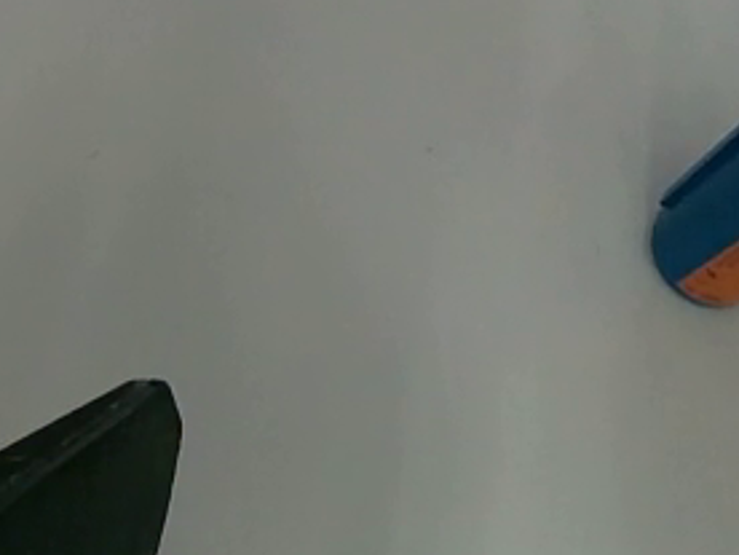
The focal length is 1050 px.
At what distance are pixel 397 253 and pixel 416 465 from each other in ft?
0.284

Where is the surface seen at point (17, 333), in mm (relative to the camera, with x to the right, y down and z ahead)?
(-128, 20, 395)

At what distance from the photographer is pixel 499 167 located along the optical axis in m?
0.453

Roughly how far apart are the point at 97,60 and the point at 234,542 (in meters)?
0.200

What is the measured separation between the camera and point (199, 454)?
15.44 inches

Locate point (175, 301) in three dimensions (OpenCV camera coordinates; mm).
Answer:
(-73, 9, 409)

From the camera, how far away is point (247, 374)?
1.328ft

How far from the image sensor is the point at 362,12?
1.521 feet

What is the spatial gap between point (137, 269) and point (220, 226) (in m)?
0.036

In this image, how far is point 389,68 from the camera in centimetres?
45.8

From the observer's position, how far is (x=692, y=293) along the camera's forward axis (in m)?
0.429

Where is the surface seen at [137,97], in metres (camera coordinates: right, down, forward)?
(-0.093, -0.073, 0.432)

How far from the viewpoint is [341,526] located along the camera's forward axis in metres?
0.393

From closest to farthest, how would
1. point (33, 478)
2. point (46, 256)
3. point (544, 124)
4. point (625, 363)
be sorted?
1. point (33, 478)
2. point (46, 256)
3. point (625, 363)
4. point (544, 124)

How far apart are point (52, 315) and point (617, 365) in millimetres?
225

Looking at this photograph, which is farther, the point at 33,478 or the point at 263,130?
the point at 263,130

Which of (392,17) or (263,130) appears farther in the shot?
(392,17)

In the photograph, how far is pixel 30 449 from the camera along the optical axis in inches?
4.69

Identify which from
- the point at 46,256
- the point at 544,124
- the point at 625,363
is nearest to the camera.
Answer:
the point at 46,256

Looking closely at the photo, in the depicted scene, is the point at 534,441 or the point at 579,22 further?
the point at 579,22

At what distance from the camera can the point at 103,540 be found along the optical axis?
0.416 ft

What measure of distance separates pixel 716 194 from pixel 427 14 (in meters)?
0.162

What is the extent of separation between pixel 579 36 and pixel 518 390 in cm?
17.3
